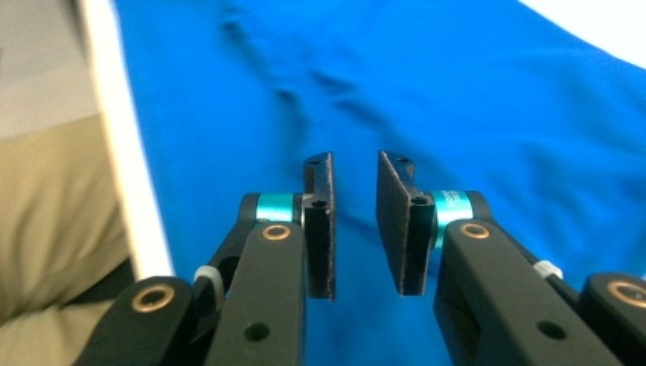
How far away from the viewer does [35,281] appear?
0.278 meters

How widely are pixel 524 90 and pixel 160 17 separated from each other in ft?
0.821

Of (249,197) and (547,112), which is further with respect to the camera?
(547,112)

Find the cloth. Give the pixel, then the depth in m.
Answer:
(418,92), 0.203 m

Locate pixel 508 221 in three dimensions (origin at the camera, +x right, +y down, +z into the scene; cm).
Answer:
(9.4, 1.9, 16.5)

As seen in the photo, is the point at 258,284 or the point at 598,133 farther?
the point at 598,133

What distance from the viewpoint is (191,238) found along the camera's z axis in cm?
16.0

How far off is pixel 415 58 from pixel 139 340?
215 millimetres

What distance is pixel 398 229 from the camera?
9.0cm

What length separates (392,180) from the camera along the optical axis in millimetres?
97

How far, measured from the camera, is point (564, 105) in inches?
7.50

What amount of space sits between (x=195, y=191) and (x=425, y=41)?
0.572 ft

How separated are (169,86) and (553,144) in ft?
0.743

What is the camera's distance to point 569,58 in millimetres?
201

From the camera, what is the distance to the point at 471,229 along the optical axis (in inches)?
2.92

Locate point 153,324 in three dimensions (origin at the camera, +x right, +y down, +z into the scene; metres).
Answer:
(-0.026, 0.022, 0.051)

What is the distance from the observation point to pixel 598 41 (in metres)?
0.212

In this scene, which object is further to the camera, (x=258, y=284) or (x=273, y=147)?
(x=273, y=147)
